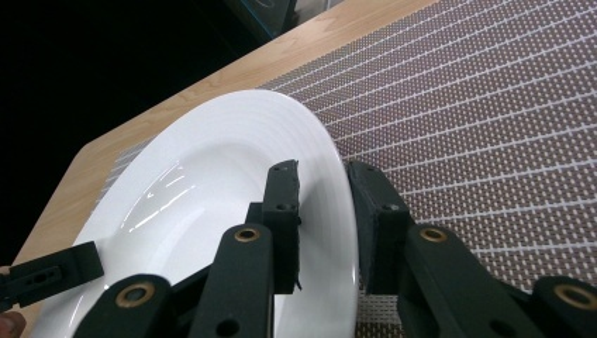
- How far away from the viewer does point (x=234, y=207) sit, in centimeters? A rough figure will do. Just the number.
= 18
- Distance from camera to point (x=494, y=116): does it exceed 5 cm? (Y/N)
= Y
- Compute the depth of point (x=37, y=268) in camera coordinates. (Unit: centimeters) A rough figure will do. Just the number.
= 17
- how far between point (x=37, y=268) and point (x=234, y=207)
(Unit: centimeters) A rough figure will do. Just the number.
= 11
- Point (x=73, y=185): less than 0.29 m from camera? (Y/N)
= N
